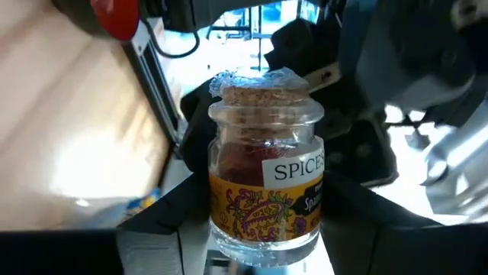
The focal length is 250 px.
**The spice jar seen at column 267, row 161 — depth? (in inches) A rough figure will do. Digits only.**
3

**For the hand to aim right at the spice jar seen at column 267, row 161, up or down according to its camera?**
up

